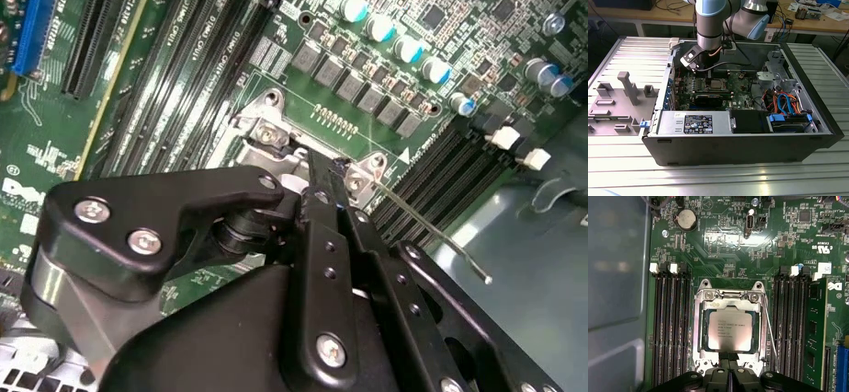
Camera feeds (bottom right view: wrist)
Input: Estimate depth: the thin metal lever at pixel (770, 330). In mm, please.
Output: 166 millimeters
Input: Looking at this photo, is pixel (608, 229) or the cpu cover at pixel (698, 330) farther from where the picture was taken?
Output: The cpu cover at pixel (698, 330)
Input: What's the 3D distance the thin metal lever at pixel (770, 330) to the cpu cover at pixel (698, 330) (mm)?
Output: 74 millimeters
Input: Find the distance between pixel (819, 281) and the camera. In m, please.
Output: 0.142 meters
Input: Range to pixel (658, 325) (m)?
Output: 0.172 meters
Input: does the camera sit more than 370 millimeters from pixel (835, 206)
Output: No
